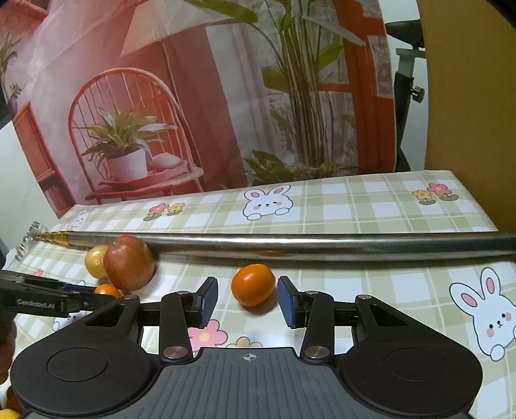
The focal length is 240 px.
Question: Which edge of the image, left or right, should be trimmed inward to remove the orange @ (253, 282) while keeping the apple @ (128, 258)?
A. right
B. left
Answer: A

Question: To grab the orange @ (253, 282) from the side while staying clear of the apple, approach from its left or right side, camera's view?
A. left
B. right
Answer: B

